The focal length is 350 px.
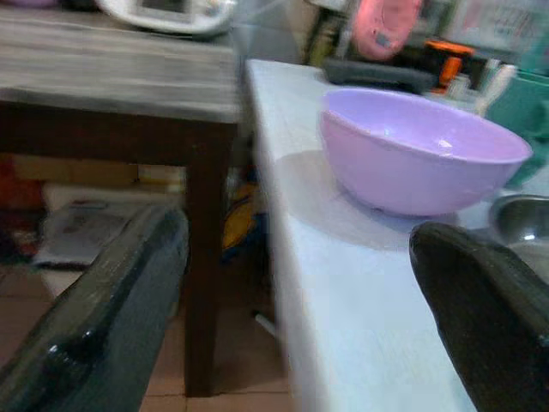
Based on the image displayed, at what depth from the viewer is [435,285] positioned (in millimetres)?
89

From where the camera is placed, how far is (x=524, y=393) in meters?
0.060

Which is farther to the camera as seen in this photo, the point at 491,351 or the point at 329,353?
the point at 329,353

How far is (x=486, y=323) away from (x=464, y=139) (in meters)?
0.252

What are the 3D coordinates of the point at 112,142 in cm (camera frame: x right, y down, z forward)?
(-19.9, -7.6, 42.0)

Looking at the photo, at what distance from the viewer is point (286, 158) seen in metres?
0.313

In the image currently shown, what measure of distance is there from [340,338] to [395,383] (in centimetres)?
2.9

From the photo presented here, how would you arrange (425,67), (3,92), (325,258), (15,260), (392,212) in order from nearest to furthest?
1. (325,258)
2. (392,212)
3. (3,92)
4. (425,67)
5. (15,260)

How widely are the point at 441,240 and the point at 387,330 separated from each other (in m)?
0.098

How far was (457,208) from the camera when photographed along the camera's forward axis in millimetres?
227

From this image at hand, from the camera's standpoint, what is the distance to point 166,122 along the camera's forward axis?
405mm

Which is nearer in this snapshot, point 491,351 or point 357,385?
point 491,351

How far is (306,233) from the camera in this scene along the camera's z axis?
22.5 cm

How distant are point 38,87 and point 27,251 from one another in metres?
0.879

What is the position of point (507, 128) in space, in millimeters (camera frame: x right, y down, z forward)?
(198, -66, 301)

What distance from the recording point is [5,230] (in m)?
0.992

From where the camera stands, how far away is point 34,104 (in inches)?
14.68

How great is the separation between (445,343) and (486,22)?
0.826 metres

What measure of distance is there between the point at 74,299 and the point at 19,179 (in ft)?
3.591

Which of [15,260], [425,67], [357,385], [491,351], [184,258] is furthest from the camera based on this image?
[15,260]

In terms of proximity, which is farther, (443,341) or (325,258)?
(325,258)

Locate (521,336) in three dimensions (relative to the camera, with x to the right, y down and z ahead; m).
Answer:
(0.042, 0.023, 0.060)

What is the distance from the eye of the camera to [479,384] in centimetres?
7.2
